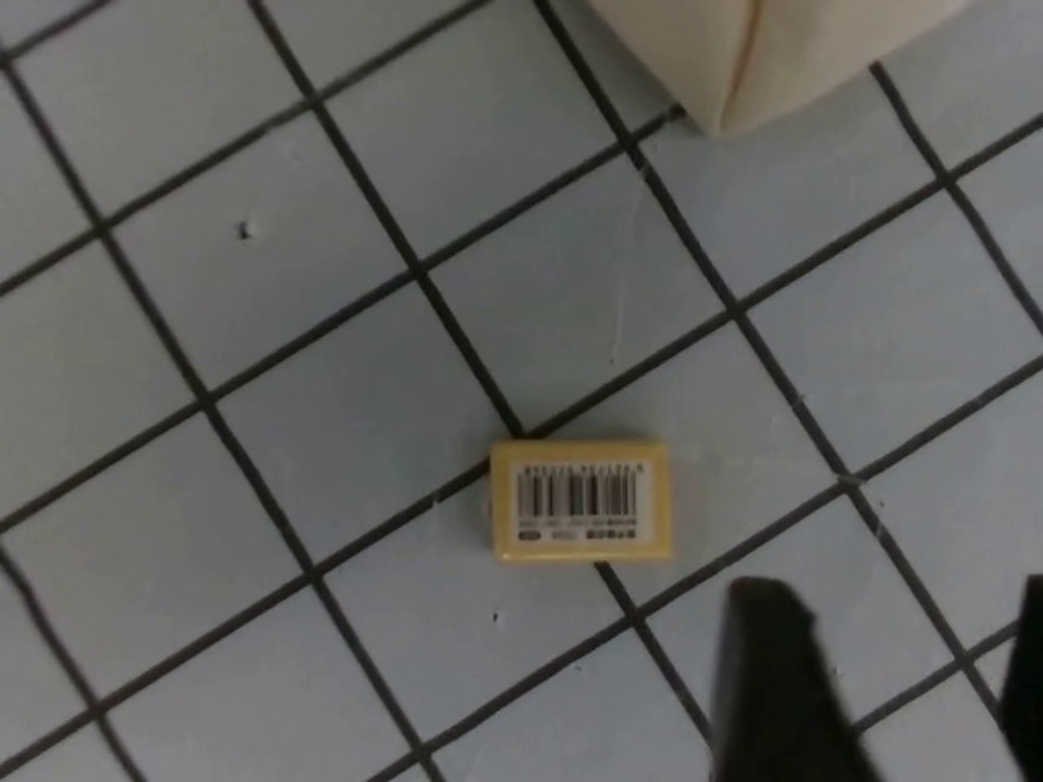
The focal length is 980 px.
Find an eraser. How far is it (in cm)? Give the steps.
Pixel: (571, 500)
Endpoints: (493, 501), (669, 498)
Size in pixels = √((669 - 493)² + (501 - 498)²) = 176 px
Actual size ≈ 3.4 cm
Depth = focal length · actual size / size in pixels = 980 · 3.4 / 176 = 18.9 cm
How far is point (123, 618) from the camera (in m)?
0.200
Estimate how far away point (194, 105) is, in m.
0.207
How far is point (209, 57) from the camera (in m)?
0.208
